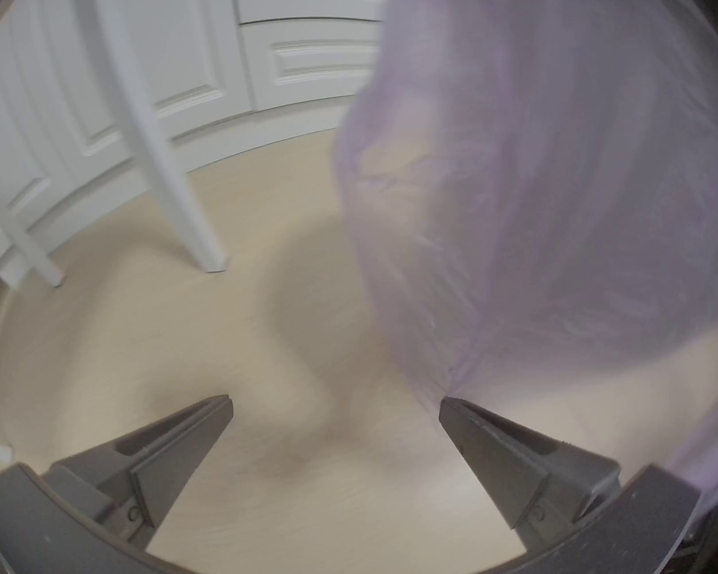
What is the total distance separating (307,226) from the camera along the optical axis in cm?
29.2

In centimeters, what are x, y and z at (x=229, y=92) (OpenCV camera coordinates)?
(-23.8, -38.0, 31.7)

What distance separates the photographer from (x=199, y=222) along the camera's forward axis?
16.2cm

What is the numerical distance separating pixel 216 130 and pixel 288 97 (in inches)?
6.60

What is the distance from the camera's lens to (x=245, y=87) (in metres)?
0.328

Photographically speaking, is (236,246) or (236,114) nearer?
(236,246)

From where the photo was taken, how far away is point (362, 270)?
0.833 ft

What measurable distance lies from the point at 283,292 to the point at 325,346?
2.93 inches

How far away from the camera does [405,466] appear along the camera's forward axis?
0.147 m

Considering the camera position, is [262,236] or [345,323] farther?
[262,236]

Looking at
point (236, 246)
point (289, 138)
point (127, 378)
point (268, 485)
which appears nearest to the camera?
point (268, 485)

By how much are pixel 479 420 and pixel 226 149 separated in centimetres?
58.4

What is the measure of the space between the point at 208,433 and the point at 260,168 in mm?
445

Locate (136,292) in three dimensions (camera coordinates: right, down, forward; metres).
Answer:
(-0.282, 0.006, 0.214)

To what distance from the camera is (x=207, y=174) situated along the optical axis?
37.8cm

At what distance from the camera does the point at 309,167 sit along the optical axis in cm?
38.7

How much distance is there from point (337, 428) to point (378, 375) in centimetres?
5.5

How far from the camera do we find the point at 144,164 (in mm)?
102

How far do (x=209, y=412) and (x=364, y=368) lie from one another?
0.137m

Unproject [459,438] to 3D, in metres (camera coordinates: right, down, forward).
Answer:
(0.040, 0.058, 0.076)

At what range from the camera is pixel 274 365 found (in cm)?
18.6

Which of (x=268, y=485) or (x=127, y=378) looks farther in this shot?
(x=127, y=378)

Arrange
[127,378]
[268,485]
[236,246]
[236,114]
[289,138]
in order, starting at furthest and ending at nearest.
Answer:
[289,138], [236,114], [236,246], [127,378], [268,485]
